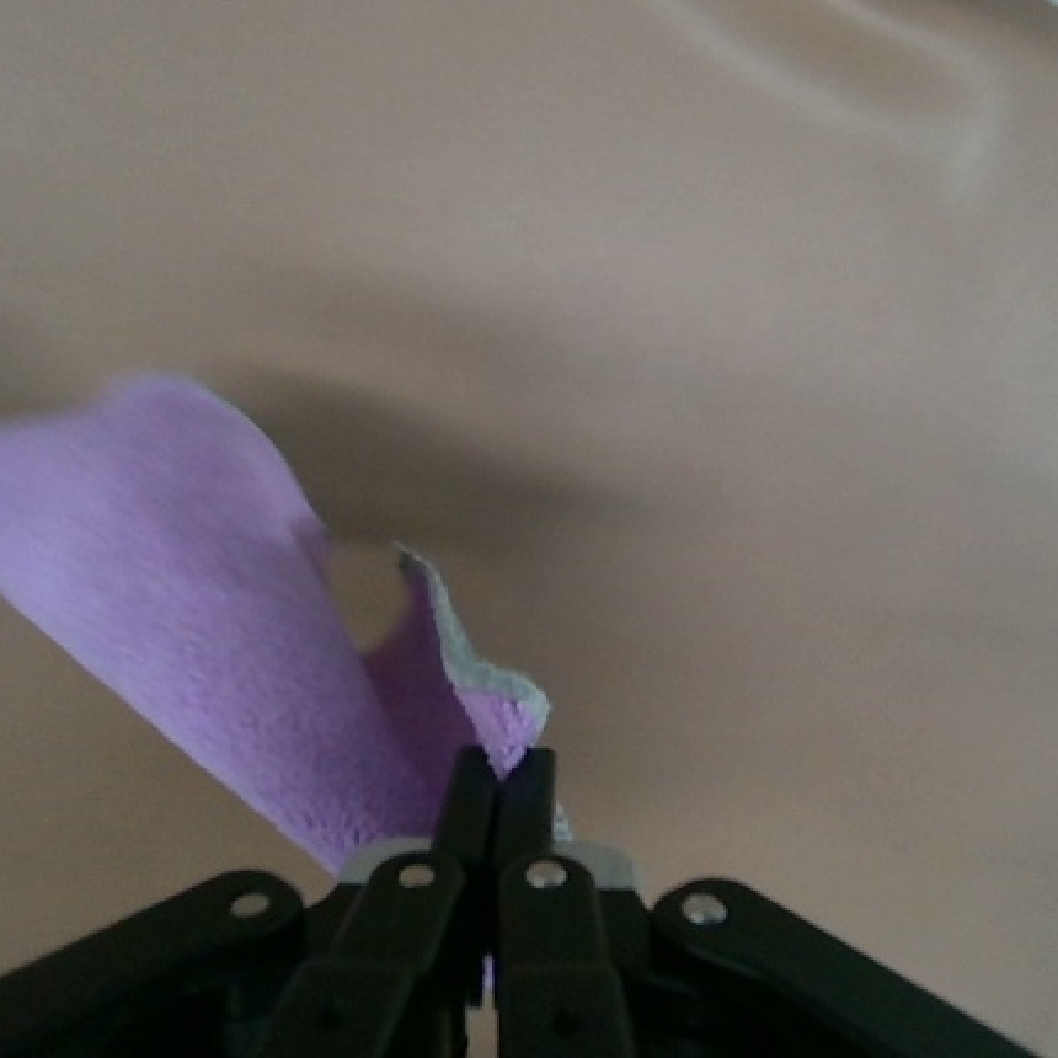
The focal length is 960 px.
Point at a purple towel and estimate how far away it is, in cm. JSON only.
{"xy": [190, 591], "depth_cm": 19.0}
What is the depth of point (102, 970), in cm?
9.9
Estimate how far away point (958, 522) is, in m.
0.68
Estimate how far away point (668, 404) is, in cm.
56.4
